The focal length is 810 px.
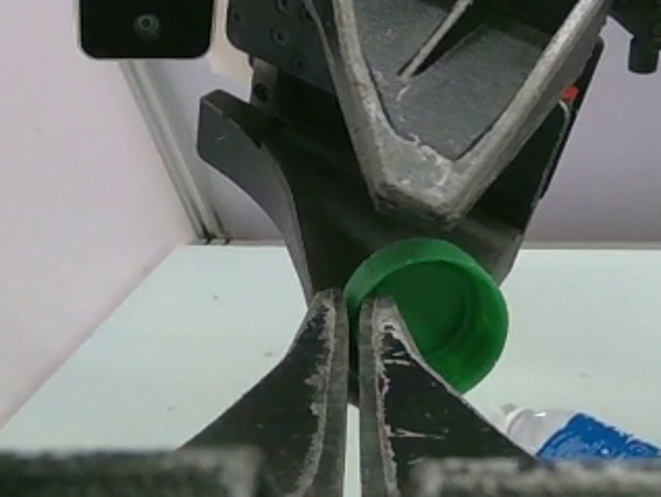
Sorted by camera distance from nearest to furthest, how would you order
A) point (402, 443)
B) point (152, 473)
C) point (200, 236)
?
point (152, 473), point (402, 443), point (200, 236)

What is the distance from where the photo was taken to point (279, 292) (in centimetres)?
84.9

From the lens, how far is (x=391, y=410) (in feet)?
0.305

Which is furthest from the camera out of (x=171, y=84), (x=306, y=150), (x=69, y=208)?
(x=171, y=84)

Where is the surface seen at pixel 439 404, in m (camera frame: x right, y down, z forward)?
(0.013, 0.018, 0.095)

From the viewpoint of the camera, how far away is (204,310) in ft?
2.842

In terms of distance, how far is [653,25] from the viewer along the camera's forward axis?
257mm

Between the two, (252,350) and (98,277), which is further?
(98,277)

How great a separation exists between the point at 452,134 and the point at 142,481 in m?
0.116

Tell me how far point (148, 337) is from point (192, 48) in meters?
0.624

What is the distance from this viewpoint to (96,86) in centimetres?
90.4

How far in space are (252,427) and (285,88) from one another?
163mm

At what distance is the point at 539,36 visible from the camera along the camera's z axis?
175mm

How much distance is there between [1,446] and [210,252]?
0.314m

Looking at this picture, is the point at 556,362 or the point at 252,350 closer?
the point at 556,362

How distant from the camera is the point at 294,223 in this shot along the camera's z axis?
0.645 ft

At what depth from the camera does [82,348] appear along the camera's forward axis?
87.7 centimetres

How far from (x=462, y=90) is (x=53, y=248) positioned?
0.772m

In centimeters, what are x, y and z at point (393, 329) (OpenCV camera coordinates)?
(1.0, 1.3, 12.7)

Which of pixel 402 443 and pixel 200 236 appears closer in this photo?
pixel 402 443

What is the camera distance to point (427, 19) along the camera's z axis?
17.5 centimetres

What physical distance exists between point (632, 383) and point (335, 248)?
18.71 inches

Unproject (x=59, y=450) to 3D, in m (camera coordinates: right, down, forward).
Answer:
(-0.243, 0.180, 0.745)
